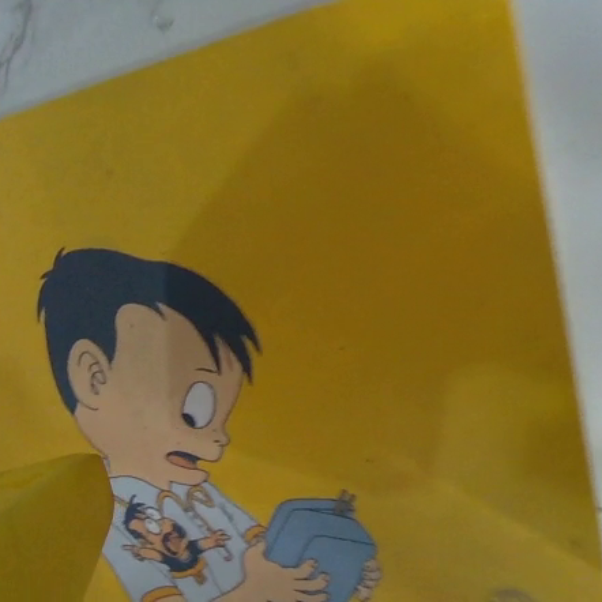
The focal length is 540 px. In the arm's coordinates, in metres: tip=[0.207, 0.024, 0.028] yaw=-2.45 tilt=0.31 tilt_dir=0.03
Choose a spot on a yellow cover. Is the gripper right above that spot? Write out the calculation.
Yellow cover: pixel (312, 183)
Going straight down, the gripper lands at: (385, 462)
Error right in the image: about -0.013 m
Error up in the image: about 0.051 m
Image right, in the arm's axes = (cos(yaw), sin(yaw)) = (cos(-2.45), sin(-2.45)) = (-0.770, -0.638)
Image up, in the arm's axes = (-sin(yaw), cos(yaw)) = (0.638, -0.770)
Move = error right * image right + error up * image up = -0.013 * (-0.770, -0.638) + 0.051 * (0.638, -0.770) = (0.043, -0.031) m
Goal = tip + move = (0.207, 0.024) + (0.043, -0.031) = (0.250, -0.007) m
Length of the move = sqrt(0.043^2 + (-0.031)^2) = 0.053 m
Lined up (within 0.02 m)? 0.053 >= 0.02, so no
